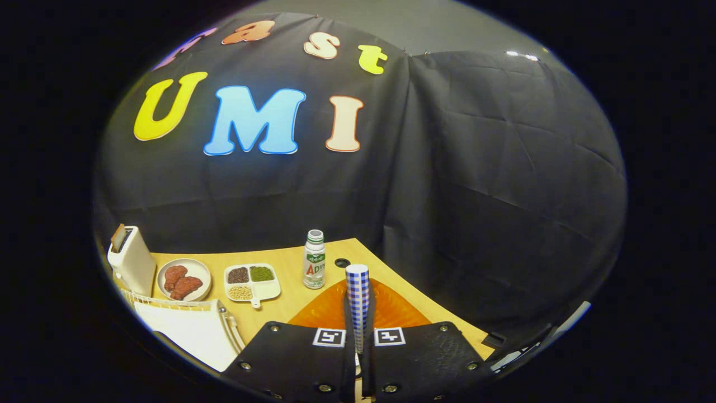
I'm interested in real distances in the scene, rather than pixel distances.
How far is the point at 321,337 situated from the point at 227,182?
0.664 metres

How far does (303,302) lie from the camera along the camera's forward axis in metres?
0.390

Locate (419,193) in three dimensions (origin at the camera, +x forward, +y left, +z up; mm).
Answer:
(845, -270, 81)

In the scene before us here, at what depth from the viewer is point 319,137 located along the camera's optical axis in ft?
2.185

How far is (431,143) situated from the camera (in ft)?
2.583

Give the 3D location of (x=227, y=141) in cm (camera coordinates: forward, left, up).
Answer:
(45.9, 46.0, 26.2)

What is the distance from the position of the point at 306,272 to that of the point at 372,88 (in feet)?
2.990

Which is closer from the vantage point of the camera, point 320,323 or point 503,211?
point 320,323

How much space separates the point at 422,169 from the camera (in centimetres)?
82.4

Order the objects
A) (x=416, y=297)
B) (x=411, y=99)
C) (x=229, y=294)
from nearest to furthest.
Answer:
(x=229, y=294) < (x=416, y=297) < (x=411, y=99)

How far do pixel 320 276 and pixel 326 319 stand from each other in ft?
1.260

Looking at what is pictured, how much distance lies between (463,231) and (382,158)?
551 millimetres

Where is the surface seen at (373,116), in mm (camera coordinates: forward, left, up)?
(767, -53, 500)

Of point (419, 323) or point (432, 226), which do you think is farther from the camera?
point (432, 226)

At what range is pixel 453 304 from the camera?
729 mm

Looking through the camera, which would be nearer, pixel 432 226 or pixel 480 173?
pixel 480 173

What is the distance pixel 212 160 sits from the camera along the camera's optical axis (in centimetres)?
44.6

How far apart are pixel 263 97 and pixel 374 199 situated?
74.8 cm

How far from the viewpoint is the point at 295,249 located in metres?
0.607

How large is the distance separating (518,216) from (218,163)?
1113 mm

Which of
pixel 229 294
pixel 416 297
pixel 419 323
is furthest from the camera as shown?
pixel 416 297

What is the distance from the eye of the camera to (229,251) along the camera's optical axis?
0.576 m

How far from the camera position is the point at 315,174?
2.334 feet
